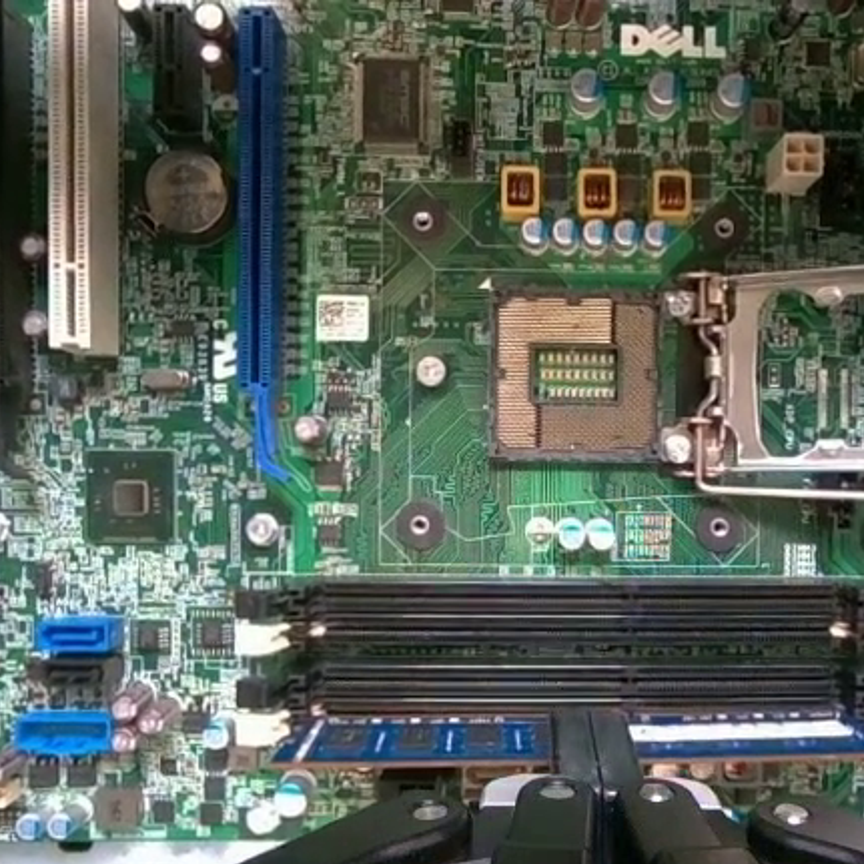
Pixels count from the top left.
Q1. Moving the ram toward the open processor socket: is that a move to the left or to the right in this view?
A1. right

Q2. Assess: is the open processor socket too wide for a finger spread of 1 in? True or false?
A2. true

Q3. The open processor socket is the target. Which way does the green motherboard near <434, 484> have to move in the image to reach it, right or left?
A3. right

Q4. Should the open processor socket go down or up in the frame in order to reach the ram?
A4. down

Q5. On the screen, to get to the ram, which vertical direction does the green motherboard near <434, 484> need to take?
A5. down

